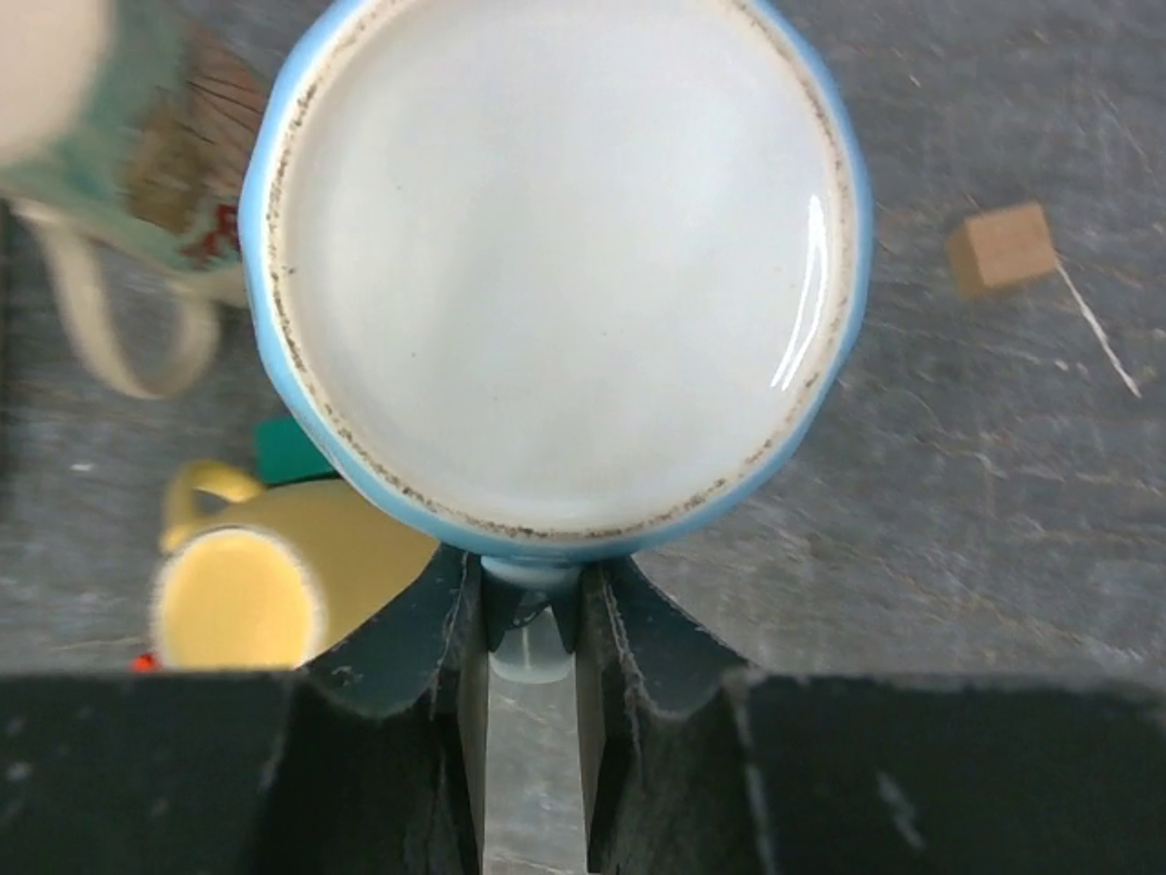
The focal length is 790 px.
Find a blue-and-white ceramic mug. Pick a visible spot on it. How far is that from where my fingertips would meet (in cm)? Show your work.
Where the fingertips would meet: pixel (536, 529), depth ≈ 15.0 cm
Blue-and-white ceramic mug: pixel (560, 274), depth ≈ 9.4 cm
Ahead = object depth - fingertip depth = 9.4 - 15.0 = -5.6 cm
Right of the fingertips ≈ 0.3 cm
Down from the fingertips ≈ -3.7 cm
Distance = sqrt(ahead^2 + right^2 + down^2) = sqrt((-5.6)^2 + 0.3^2 + (-3.7)^2) = 6.7 cm
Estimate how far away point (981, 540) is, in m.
0.292
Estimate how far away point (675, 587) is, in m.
0.310
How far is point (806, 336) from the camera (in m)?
0.096
